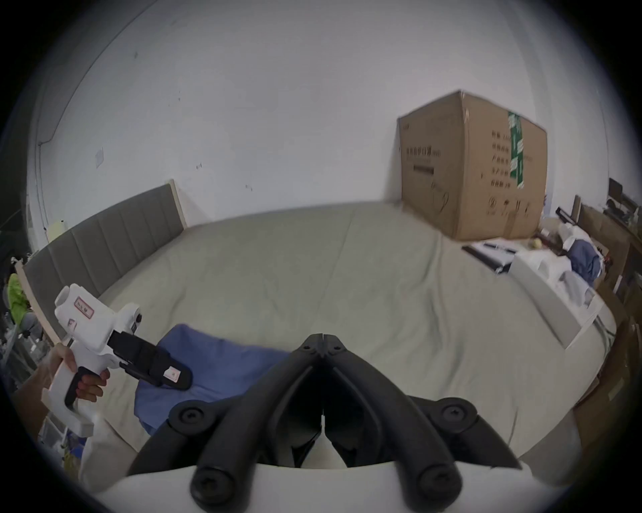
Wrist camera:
Query: What's the camera depth reading for point [431, 320]? Give it in mm. Don't use digits.
Result: Two hundred ninety-four millimetres
Query: Checking: how far is point [343, 331] from my camera right now? Give it in mm. Don't use digits.
Result: Three hundred seven millimetres
Query: Is the camera more than 100 millimetres away from point [404, 344]? Return a boolean.
Result: True
Query: depth from camera for point [430, 282]
Give it in mm. Don't use digits.
Result: Three hundred eighty millimetres
Query: Which is the more faraway one, point [353, 273] or point [185, 154]?
Result: Point [185, 154]
